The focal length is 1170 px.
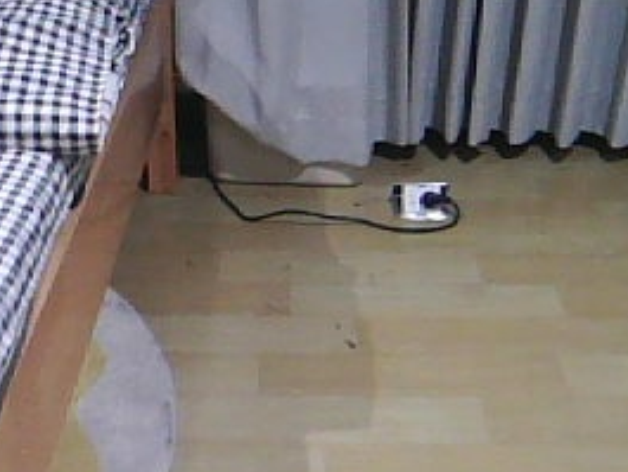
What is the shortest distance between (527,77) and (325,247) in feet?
2.189

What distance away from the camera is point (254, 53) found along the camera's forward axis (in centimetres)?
236.0

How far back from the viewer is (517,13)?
254.5 cm

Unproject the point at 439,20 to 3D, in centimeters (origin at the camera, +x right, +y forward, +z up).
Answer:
(26.9, 254.2, 45.8)

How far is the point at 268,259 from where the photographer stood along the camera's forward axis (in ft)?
7.241

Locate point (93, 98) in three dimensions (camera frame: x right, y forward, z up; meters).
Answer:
(-0.264, 1.437, 0.163)

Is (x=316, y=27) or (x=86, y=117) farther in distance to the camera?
(x=316, y=27)

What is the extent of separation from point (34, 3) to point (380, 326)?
0.768m

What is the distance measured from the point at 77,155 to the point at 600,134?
159.8cm

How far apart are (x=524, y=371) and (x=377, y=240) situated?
51.5 centimetres

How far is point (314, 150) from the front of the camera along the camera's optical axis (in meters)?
2.456

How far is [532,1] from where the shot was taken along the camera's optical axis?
2513 mm

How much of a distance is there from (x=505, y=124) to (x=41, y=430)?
1.670 metres

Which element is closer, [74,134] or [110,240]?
[74,134]

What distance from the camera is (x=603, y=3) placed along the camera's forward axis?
8.332 ft

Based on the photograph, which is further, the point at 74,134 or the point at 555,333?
the point at 555,333

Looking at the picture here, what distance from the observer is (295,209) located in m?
2.411

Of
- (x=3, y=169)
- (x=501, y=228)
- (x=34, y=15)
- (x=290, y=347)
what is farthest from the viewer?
(x=501, y=228)

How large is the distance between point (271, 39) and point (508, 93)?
1.919ft

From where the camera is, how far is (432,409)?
5.805ft

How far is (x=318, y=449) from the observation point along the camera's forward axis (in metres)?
1.673

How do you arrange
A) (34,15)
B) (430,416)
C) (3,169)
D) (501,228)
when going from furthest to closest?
(501,228), (430,416), (34,15), (3,169)

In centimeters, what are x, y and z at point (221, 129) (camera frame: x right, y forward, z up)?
(-19.0, 245.9, 21.9)
